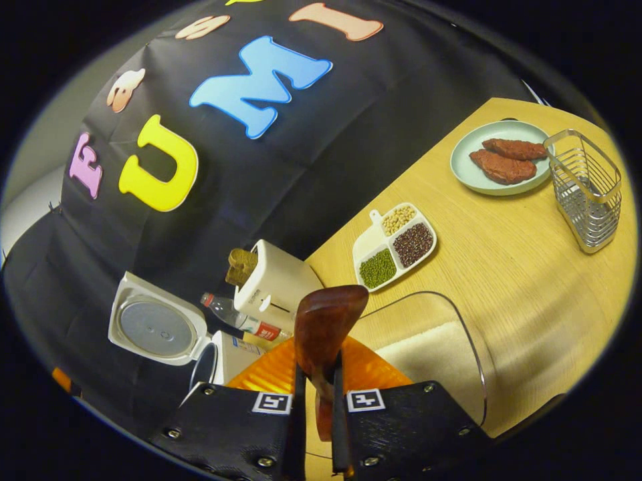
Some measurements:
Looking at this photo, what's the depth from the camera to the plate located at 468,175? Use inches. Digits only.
11.2
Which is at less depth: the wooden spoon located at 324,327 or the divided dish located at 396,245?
wooden spoon
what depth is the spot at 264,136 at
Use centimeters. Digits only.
47.3
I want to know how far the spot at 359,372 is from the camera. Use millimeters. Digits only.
87
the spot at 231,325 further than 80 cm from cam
Nope.
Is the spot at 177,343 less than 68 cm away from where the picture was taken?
Yep.
